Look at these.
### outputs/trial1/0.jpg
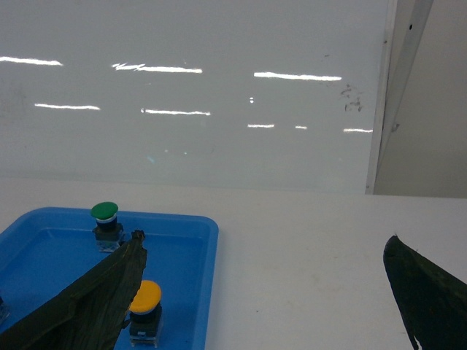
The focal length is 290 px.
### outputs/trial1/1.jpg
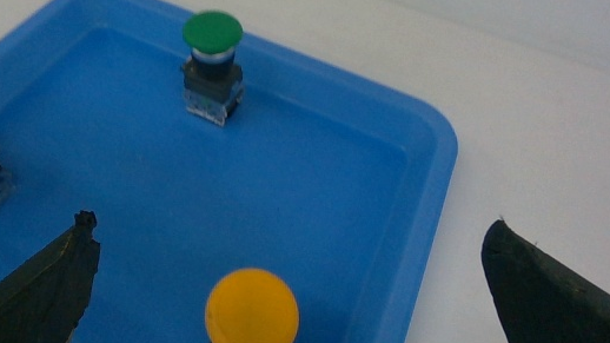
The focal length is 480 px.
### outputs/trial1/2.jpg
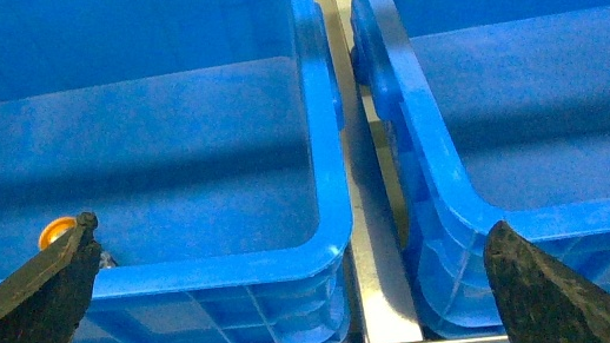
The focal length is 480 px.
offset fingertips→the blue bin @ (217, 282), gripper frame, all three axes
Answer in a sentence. Go 2.3 cm to the left, 9.0 cm down and 7.2 cm forward.
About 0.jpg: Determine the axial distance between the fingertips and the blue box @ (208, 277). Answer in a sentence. It's 19.6 cm.
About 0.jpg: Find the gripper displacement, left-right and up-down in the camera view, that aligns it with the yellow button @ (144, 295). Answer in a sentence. The move is 10.8 cm to the left and 18.3 cm down.
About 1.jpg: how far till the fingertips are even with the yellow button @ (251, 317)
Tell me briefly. Looks like 5.0 cm.
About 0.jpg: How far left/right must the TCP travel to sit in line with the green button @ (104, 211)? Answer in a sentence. It's 20.5 cm to the left.
